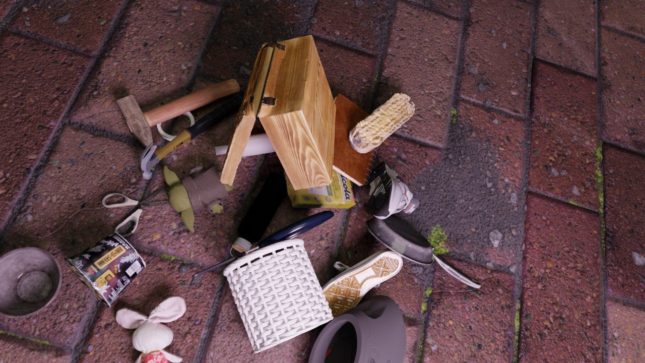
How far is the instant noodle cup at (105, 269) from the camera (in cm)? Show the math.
Edge pixels: (66, 258), (111, 304)
Actual span across the line of sight ≈ 14.0 cm
Span in the image = √((111 − 66)² + (304 − 258)²) = 64 px
Focal length ≈ 460 px
Distance from the camera = focal length × actual span ÷ span in the image = 460 × 14.0 ÷ 64 = 100.6 cm
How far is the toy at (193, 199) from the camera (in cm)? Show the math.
Edge pixels: (168, 187), (232, 187)
Actual span across the line of sight ≈ 15.3 cm
Span in the image = 232 − 168 = 64 px
Distance from the camera = focal length × actual span ÷ span in the image = 460 × 15.3 ÷ 64 = 110.0 cm
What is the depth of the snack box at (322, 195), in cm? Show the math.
Edge pixels: (287, 193), (352, 186)
Actual span across the line of sight ≈ 16.6 cm
Span in the image = √((352 − 287)² + (193 − 186)²) = 65 px
Distance from the camera = focal length × actual span ÷ span in the image = 460 × 16.6 ÷ 65 = 117.5 cm
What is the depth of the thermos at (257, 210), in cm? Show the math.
Edge pixels: (283, 175), (236, 255)
Actual span across the line of sight ≈ 22.8 cm
Span in the image = √((283 − 236)² + (255 − 175)²) = 93 px
Distance from the camera = focal length × actual span ÷ span in the image = 460 × 22.8 ÷ 93 = 112.8 cm
